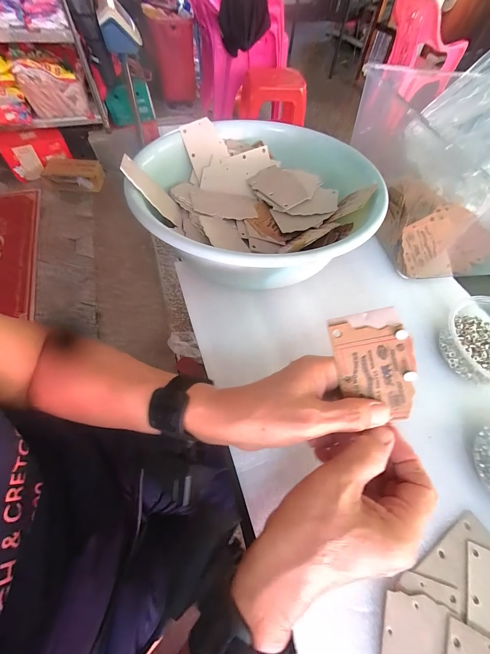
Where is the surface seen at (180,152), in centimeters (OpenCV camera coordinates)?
(-9.2, -24.9, 37.2)

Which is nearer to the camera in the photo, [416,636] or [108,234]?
[416,636]

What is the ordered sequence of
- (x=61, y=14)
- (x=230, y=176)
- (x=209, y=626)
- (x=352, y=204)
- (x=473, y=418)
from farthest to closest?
(x=61, y=14), (x=230, y=176), (x=352, y=204), (x=473, y=418), (x=209, y=626)

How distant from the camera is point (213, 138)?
0.373 metres

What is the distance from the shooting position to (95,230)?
1407mm

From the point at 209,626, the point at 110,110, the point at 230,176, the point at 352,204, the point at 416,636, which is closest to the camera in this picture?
the point at 209,626

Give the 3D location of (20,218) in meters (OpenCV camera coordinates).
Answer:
(-1.206, -0.583, 1.401)

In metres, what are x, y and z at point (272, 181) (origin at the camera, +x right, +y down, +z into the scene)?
(0.041, -0.215, 0.384)

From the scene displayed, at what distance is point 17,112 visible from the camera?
1.380 m

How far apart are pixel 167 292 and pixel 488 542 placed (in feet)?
4.068

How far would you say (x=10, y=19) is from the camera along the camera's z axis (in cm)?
117.5

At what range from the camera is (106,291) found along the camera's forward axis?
1.264 metres

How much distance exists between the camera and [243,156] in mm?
382

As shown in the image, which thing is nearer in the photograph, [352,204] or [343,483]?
[343,483]

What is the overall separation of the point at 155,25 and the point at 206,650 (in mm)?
2520

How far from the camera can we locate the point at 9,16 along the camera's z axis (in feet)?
3.842

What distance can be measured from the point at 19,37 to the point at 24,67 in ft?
0.351

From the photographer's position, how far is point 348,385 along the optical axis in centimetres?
20.4

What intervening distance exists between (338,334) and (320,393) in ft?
0.156

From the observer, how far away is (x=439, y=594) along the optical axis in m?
0.202

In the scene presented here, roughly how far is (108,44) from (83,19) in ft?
0.387

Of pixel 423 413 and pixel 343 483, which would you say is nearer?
pixel 343 483

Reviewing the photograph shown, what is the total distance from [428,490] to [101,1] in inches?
82.78
